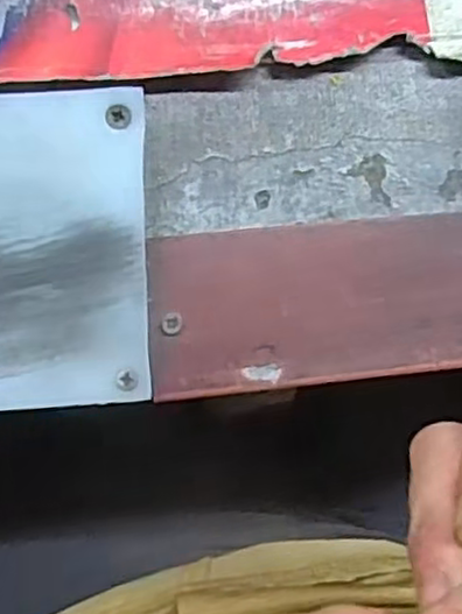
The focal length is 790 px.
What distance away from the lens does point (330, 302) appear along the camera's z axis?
0.254 metres

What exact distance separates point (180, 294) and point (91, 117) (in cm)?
6.1

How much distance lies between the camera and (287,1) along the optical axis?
0.249m

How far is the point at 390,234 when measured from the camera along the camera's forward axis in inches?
10.07

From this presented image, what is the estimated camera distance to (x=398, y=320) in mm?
257

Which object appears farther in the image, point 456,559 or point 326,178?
point 326,178

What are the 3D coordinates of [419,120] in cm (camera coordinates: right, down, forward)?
(6.2, -6.2, 25.6)

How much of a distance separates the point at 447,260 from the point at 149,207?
9.8 centimetres

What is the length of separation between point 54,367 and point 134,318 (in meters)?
0.028

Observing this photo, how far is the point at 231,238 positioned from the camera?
24.8 cm

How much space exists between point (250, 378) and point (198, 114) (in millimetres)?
85

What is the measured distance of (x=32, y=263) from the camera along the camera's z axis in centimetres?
23.9

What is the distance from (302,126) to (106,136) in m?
0.064

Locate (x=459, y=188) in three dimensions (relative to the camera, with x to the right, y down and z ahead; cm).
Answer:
(7.5, -4.0, 25.9)

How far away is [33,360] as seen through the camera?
24.0 cm

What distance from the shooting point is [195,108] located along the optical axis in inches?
9.83

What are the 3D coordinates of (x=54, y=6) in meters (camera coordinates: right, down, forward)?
(-0.056, -0.095, 0.241)

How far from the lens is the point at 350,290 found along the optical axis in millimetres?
254

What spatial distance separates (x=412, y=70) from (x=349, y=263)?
0.068 meters

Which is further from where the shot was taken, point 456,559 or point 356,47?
point 356,47
